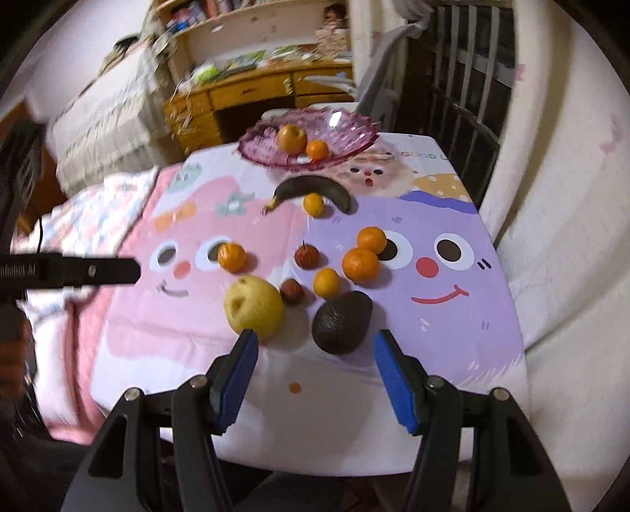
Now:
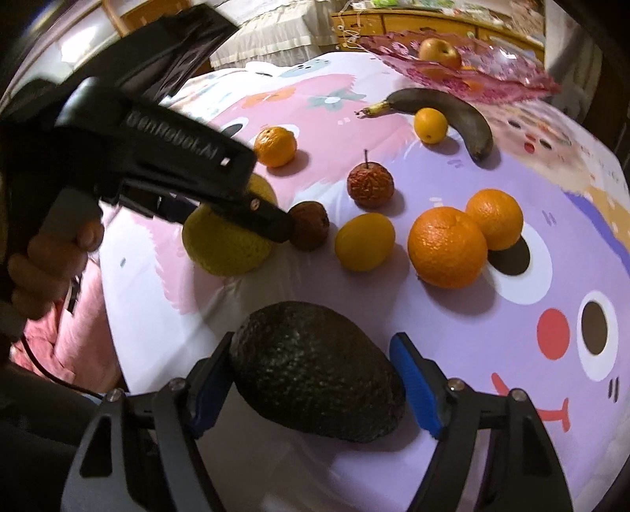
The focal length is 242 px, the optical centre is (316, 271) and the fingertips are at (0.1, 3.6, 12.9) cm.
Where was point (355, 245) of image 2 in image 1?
[326, 286]
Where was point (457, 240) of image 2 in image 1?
[365, 260]
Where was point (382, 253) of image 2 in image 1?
[337, 283]
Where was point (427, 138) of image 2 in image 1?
[316, 213]
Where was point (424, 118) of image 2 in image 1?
[309, 202]
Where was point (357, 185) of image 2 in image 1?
[304, 260]
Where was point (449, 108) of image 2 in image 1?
[319, 187]
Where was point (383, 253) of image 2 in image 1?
[337, 283]
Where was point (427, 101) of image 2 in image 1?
[303, 187]
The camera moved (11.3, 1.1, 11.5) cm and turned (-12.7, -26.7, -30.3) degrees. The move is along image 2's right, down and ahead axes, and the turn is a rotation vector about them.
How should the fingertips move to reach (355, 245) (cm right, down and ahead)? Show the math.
Same point in image 1: (326, 286)
Lens distortion: small
With the camera's turn undone = (326, 286) rotated by (12.7, 26.7, 30.3) degrees = (450, 268)
Parallax in x = 450 - 355 = 95 px
Pixels from centre = 450 - 316 = 134 px
Depth = (focal length × move right - pixels from centre × move ahead) / parallax = (242 × 11.3 - 134 × 11.5) / 95 = (2734.6 - 1541) / 95 = 1193.6 / 95 = 12.6 cm
Right of the camera = (x - centre x) × depth / focal length = (355 - 316) × 12.6 / 242 = 2.0 cm
Down from the camera = (y - centre y) × depth / focal length = (245 - 271) × 12.6 / 242 = -1.4 cm
From the fingertips = (right, down, depth) - fingertips = (2.0, -1.4, 12.6) - (0.1, 3.6, 12.9) = (1.9, -5.0, -0.3) cm
Is that point where the fingertips would close? no
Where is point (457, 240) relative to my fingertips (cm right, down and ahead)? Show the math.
Same point in image 1: (365, 260)
Lens distortion: too large to triangulate
Depth by eye ≈ 9.8 cm
Right of the camera ≈ 6.6 cm
Down from the camera ≈ -1.4 cm
From the fingertips = (right, down, depth) - fingertips = (6.6, -1.4, 9.8) - (0.1, 3.6, 12.9) = (6.5, -5.0, -3.1) cm
Is that point where the fingertips would close? no
